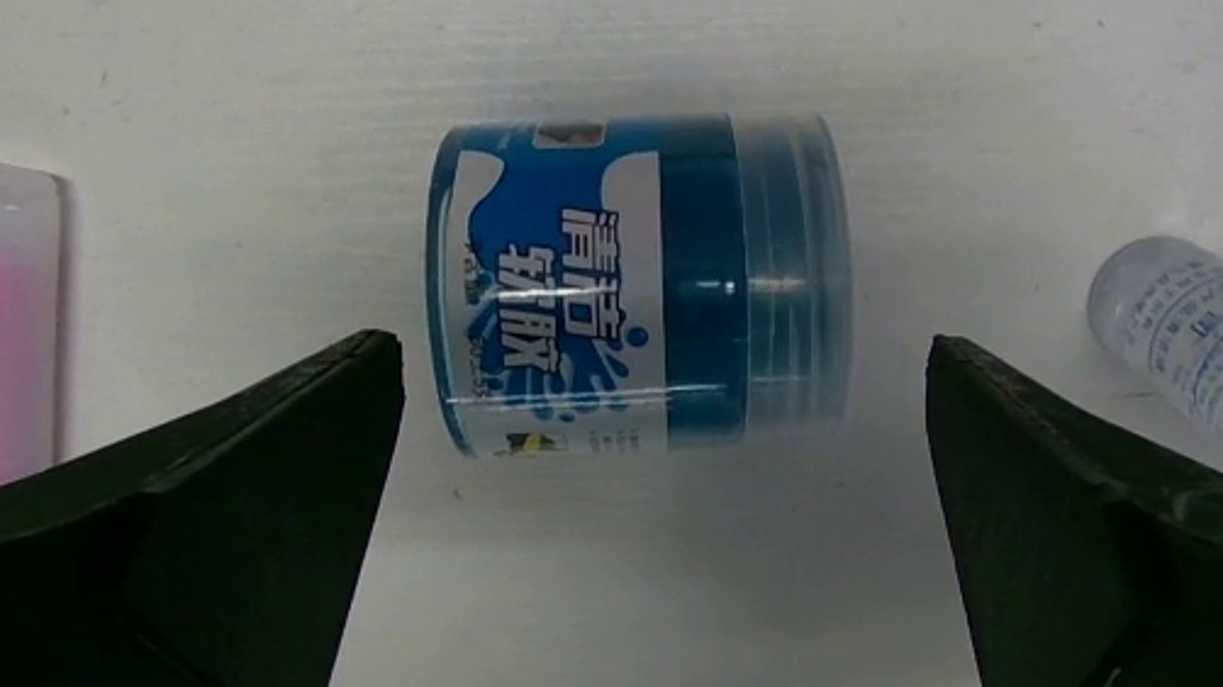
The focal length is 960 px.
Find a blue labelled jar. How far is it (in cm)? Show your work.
Pixel: (639, 281)
Edges: (427, 292), (848, 277)
Size in the image = √((848 - 427)² + (292 - 277)²) = 421 px
True size ≈ 7.1 cm
Distance = focal length · true size / size in the image = 960 · 7.1 / 421 = 16.2 cm
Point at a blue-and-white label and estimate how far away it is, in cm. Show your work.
Pixel: (551, 261)
Edges: (548, 125), (556, 449)
Size in the image = √((556 - 548)² + (449 - 125)²) = 324 px
True size ≈ 5.8 cm
Distance = focal length · true size / size in the image = 960 · 5.8 / 324 = 17.2 cm
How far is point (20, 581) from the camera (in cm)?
6.7
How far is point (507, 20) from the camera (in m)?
0.205
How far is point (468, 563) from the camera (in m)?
0.246
